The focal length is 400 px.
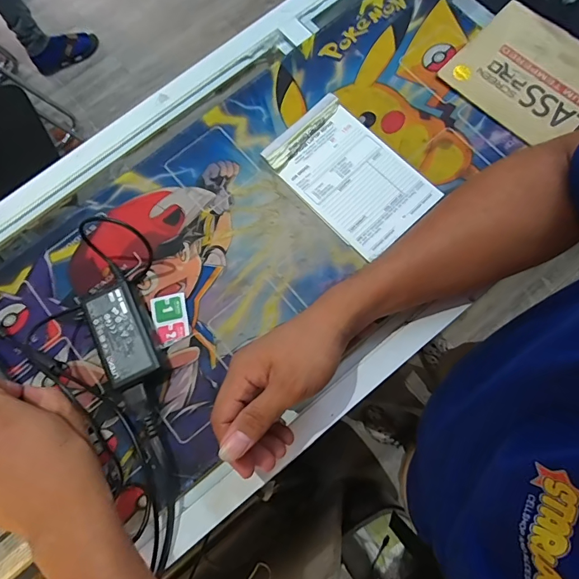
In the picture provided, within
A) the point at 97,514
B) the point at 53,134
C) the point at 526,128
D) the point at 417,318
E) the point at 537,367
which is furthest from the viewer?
the point at 53,134

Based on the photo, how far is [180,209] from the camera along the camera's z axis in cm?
43.7

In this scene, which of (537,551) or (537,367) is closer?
(537,551)

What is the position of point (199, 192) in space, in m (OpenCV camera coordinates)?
(-0.093, -0.102, 0.440)

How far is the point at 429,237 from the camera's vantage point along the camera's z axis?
0.330 m

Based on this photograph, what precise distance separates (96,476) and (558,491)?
322 mm

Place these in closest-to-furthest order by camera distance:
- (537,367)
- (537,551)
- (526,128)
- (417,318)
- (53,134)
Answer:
1. (537,551)
2. (537,367)
3. (417,318)
4. (526,128)
5. (53,134)

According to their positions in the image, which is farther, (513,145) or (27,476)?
(513,145)

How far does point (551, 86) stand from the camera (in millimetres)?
429

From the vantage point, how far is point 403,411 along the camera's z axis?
1.336 metres

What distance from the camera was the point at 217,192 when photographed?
43.8 centimetres

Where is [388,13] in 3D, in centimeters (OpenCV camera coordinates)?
(11.7, -32.1, 47.6)

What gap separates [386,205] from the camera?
411 millimetres

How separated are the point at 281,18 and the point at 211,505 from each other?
20.90 inches

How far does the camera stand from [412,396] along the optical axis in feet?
4.443

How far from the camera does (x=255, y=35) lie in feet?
1.614

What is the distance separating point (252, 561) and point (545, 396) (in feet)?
3.164

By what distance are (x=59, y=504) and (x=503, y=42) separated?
0.606 meters

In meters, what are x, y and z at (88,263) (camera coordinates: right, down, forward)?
(-0.204, -0.026, 0.435)

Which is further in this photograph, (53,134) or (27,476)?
(53,134)

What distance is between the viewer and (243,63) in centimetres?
49.0

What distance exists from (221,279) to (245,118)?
18.2 cm

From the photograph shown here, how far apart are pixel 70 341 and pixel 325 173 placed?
30.6 centimetres
